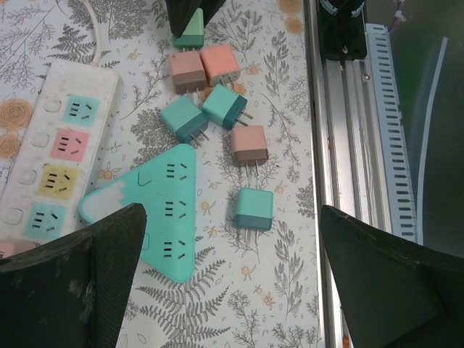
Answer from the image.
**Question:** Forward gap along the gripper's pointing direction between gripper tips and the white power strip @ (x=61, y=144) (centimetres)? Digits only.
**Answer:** 13.9

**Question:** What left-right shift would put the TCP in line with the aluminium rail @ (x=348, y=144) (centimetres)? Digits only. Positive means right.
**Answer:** +16.0

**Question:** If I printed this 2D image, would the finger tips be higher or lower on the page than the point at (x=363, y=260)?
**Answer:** higher

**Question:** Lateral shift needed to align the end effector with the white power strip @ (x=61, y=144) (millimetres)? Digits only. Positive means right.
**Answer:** -186

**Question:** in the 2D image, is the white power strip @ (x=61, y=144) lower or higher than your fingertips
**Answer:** higher

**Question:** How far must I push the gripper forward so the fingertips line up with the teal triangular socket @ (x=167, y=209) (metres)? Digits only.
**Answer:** 0.084

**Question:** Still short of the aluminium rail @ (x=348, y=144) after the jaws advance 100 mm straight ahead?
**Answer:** yes

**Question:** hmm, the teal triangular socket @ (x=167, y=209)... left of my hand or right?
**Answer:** left

